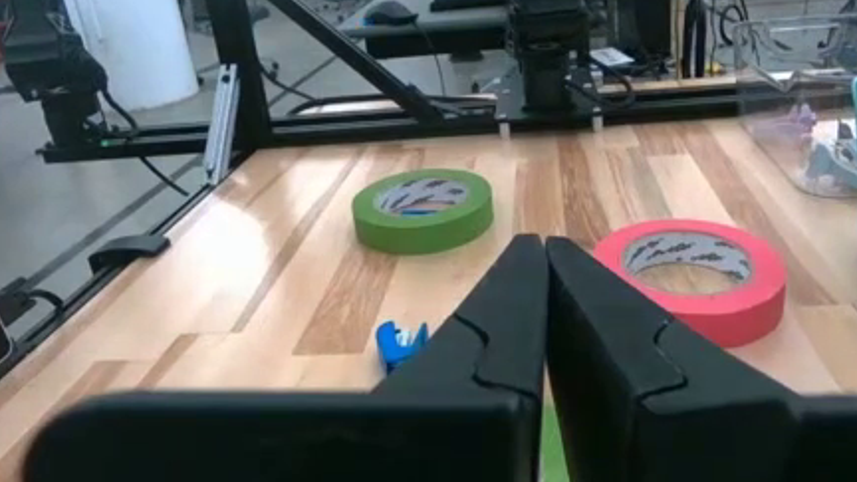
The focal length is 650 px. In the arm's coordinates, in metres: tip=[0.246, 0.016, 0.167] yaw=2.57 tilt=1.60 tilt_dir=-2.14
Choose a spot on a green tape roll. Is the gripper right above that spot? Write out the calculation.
Green tape roll: at (423, 211)
Where the gripper would land: below the image
Gap right in the image ≈ -0.075 m
Gap up in the image ≈ 0.382 m
Image right, in the arm's axes = (cos(yaw), sin(yaw)) = (cos(2.57), sin(2.57)) = (-0.841, 0.541)
Image up, in the arm's axes = (-sin(yaw), cos(yaw)) = (-0.541, -0.841)
Move = gap right × image right + gap up × image up = -0.075 × (-0.841, 0.541) + 0.382 × (-0.541, -0.841) = (-0.144, -0.362) m
Goal = tip + move = (0.246, 0.016) + (-0.144, -0.362) = (0.102, -0.346) m
Length of the move = √((-0.144)² + (-0.362)²) = 0.390 m
Lined up (within 0.02 m)? 0.390 ≥ 0.02, so no
